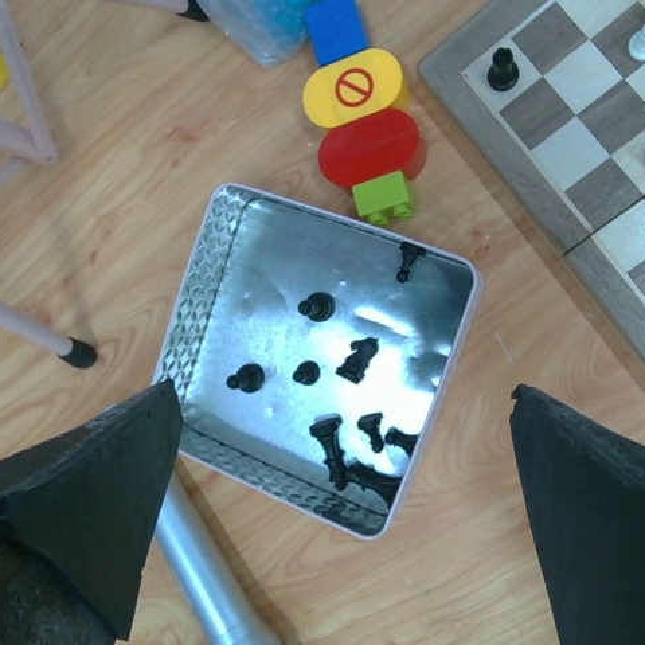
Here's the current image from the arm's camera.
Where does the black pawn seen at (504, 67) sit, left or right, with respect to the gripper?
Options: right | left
right
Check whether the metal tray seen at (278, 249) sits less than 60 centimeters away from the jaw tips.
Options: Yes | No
Yes
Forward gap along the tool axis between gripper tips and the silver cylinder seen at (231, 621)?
0.007 meters
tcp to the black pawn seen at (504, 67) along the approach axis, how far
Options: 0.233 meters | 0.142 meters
0.233 meters
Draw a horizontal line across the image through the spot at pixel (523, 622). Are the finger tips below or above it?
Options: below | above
above
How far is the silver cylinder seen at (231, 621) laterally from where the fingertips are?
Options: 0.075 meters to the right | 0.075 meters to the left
0.075 meters to the left
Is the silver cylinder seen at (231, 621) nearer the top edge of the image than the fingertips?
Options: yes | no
no
